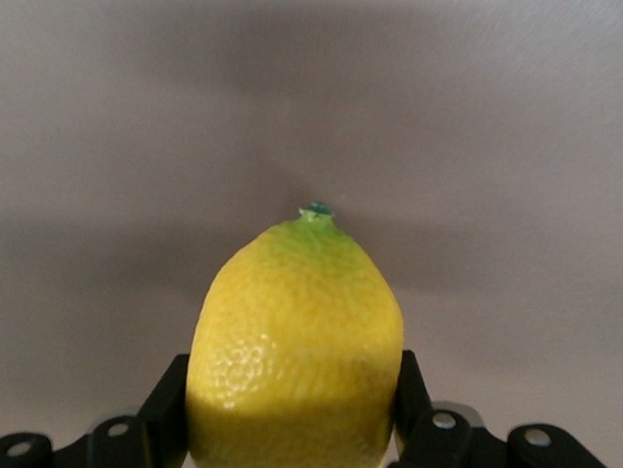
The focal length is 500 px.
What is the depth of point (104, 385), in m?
0.260
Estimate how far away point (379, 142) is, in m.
0.198
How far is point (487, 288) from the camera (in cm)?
21.2
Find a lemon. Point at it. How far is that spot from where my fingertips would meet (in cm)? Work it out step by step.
Where the fingertips would meet: pixel (294, 371), depth ~ 16.4 cm
Lemon: pixel (294, 362), depth ~ 11.5 cm
Forward = object depth - fingertip depth = 11.5 - 16.4 = -4.9 cm
Right of the fingertips ~ 0.3 cm
Down from the fingertips ~ -2.0 cm
Total distance = sqrt(forward**2 + right**2 + down**2) = sqrt((-4.9)**2 + 0.3**2 + (-2.0)**2) = 5.3 cm
